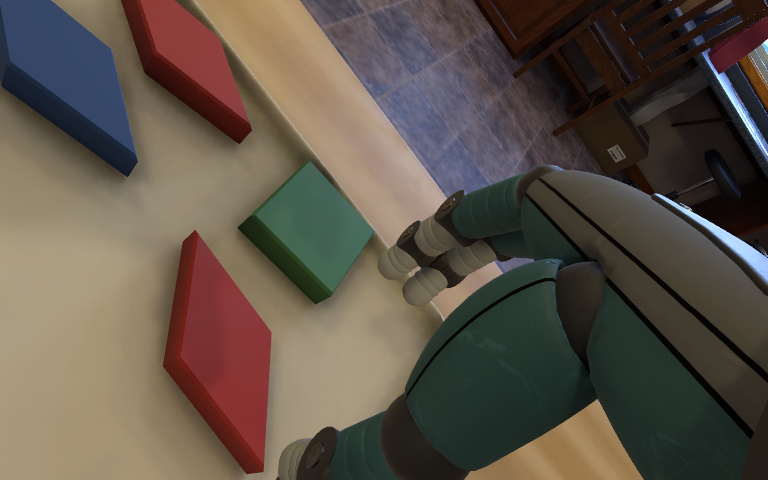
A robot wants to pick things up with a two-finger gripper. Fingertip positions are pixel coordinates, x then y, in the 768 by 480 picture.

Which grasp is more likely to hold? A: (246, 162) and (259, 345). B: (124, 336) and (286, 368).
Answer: B

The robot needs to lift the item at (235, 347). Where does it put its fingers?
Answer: [[133, 345], [278, 359]]

